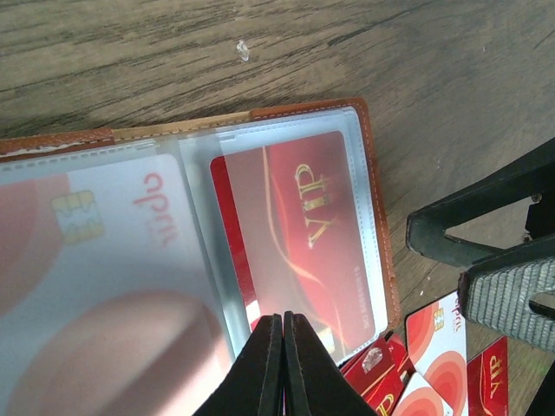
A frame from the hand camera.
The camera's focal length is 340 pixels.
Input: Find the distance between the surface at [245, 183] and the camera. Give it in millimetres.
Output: around 105 millimetres
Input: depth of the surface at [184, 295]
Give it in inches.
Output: around 3.7 inches
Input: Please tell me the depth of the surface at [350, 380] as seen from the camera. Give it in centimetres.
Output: around 14.6 centimetres
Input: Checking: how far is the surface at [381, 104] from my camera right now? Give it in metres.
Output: around 0.152 metres
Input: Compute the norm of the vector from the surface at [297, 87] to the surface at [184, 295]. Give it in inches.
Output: around 3.3 inches
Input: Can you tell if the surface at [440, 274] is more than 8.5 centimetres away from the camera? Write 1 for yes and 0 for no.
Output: 1
